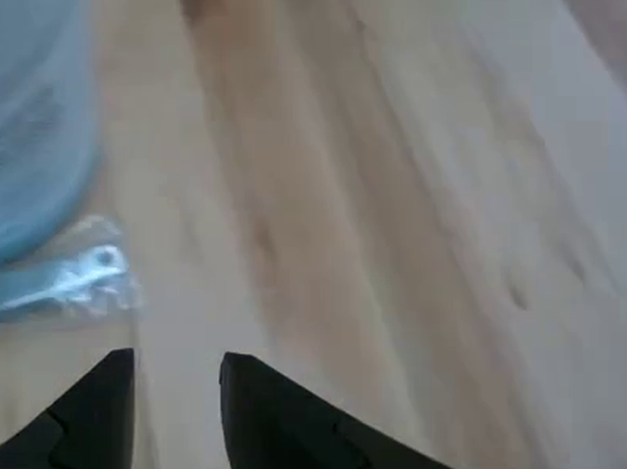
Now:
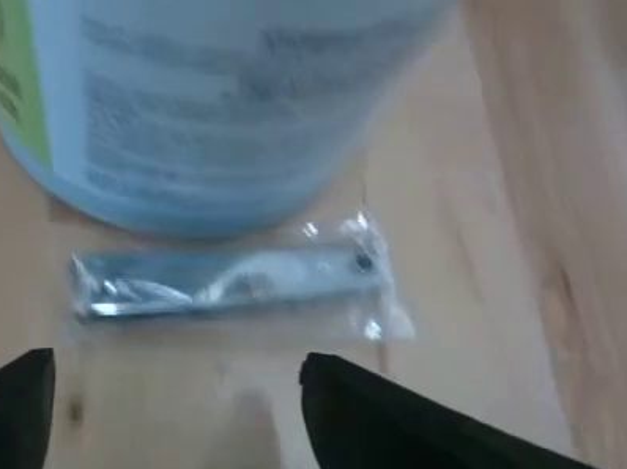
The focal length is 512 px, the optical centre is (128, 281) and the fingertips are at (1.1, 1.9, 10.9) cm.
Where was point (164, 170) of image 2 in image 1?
out of view
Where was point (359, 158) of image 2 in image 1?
[101, 170]
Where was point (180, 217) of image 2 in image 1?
out of view
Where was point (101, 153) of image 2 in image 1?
out of view
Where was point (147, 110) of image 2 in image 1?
out of view
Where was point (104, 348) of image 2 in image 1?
out of view
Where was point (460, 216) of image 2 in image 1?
[184, 203]
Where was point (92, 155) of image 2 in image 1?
out of view
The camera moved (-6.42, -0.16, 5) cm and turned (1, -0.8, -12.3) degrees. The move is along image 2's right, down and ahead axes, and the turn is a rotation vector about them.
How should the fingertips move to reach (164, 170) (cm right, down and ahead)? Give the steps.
Match in image 1: out of view, so can't triangulate
Depth: about 10.7 cm
Right of the camera = (x - centre x) * depth / focal length = (164 - 128) * 10.7 / 512 = 0.8 cm
Down from the camera = (y - centre y) * depth / focal length = (170 - 281) * 10.7 / 512 = -2.3 cm
From the fingertips = (right, down, depth) - fingertips = (0.8, -2.3, 10.7) - (1.1, 1.9, 10.9) = (-0.3, -4.2, -0.2) cm
Is that point where the fingertips would close? no
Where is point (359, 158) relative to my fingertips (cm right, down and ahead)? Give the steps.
Match in image 1: (101, 170)
Lens distortion: small
Without the rotation = (101, 170) rotated by (-1, 0.8, 12.3) degrees = (131, 177)
Parallax in x = 131 - 359 = -228 px
Pixels from centre = 131 - 128 = 3 px
Depth = (focal length * move right - pixels from centre * move ahead) / parallax = (512 * (-6.42) - 3 * 5) / (-228) = (-3287.04 - 15) / (-228) = -3302.04 / (-228) = 14.5 cm
Right of the camera = (x - centre x) * depth / focal length = (359 - 128) * 14.5 / 512 = 6.5 cm
Down from the camera = (y - centre y) * depth / focal length = (158 - 281) * 14.5 / 512 = -3.5 cm
From the fingertips = (right, down, depth) - fingertips = (6.5, -3.5, 14.5) - (1.1, 1.9, 10.9) = (5.4, -5.4, 3.6) cm
Is that point where the fingertips would close? no
